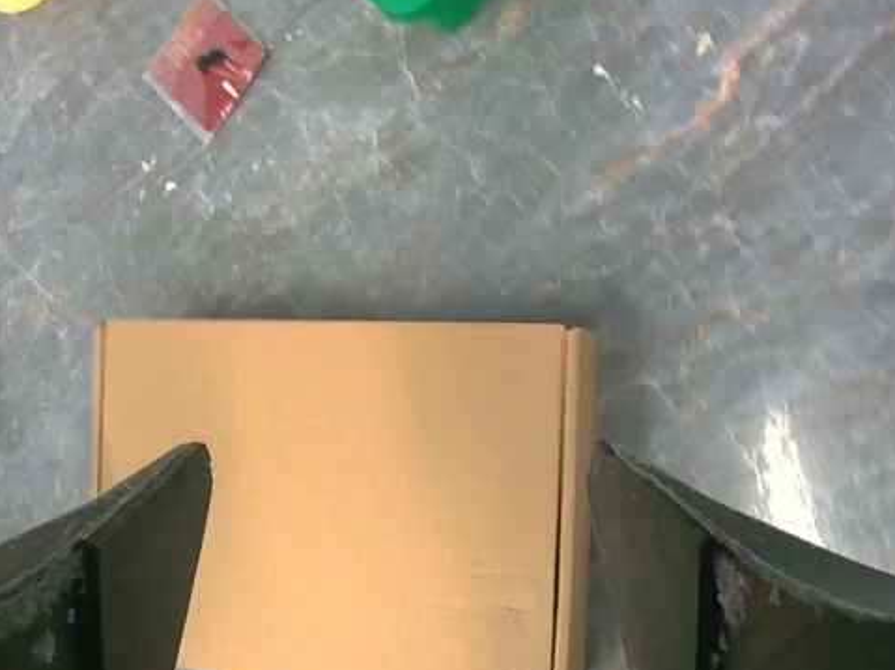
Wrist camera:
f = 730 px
Which direction, right or left, gets the red packet over to the cardboard located at 397,560?
right

quick one: in the image, would the red packet go down or up to get to the cardboard located at 397,560?
down

